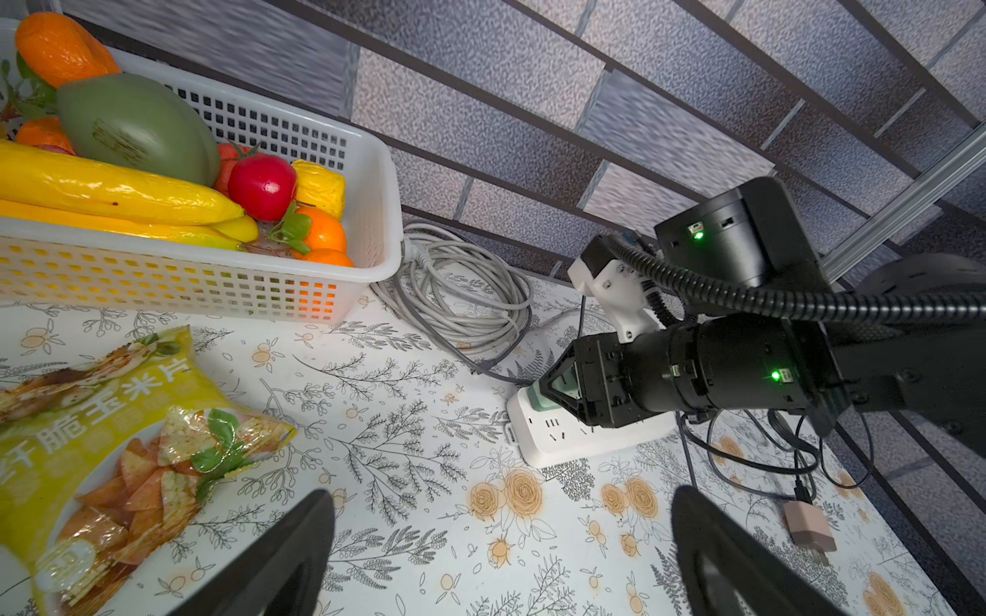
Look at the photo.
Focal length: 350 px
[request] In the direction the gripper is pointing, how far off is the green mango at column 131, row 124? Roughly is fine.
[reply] approximately 0.24 metres
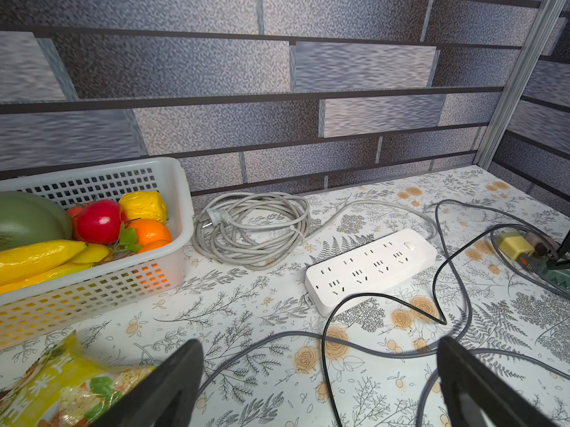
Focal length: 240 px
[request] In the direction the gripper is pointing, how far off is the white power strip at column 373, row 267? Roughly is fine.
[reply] approximately 0.24 metres
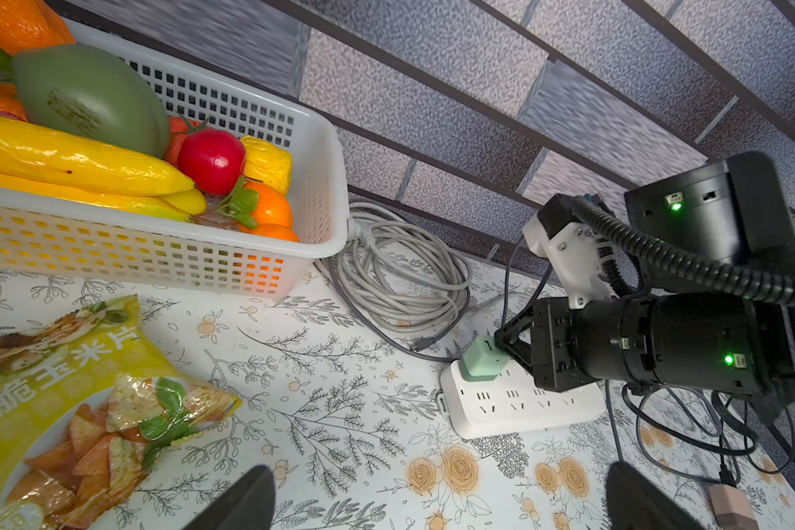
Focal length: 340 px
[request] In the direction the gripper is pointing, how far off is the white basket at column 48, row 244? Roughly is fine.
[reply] approximately 0.17 metres
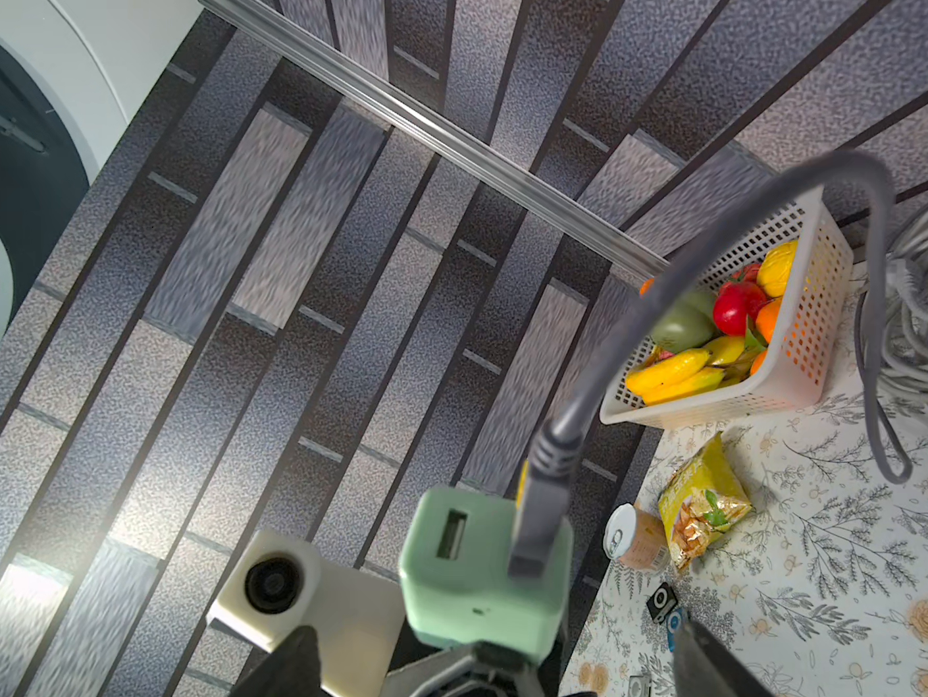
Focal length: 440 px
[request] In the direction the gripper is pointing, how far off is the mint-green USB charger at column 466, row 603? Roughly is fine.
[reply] approximately 0.01 metres
